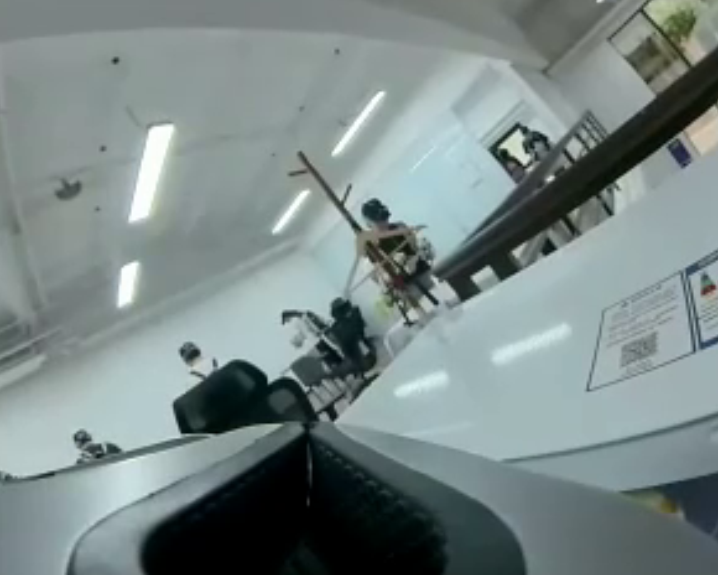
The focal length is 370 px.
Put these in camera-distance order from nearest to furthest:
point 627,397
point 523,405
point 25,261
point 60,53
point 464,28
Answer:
point 627,397 → point 523,405 → point 60,53 → point 464,28 → point 25,261

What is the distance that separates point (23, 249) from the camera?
2841 mm

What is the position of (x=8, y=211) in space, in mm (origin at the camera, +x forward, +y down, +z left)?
(2408, -568, 3026)

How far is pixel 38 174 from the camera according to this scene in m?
2.462

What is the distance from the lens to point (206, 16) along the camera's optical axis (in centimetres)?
102.7

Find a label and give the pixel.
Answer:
(696,301)

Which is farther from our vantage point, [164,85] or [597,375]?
[164,85]

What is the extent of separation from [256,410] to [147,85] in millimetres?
2910

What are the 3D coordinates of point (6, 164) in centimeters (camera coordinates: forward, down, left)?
(206.9, -87.3, 272.0)

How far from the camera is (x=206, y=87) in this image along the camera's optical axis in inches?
120.34

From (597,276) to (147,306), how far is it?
18.089 feet

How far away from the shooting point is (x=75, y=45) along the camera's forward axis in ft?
6.165

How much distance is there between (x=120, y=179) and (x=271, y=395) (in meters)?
3.132

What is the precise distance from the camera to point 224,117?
3523 millimetres

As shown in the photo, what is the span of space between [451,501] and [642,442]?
83mm

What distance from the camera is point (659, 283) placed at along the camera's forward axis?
0.169m

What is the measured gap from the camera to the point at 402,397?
1.023ft

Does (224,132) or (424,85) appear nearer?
(224,132)
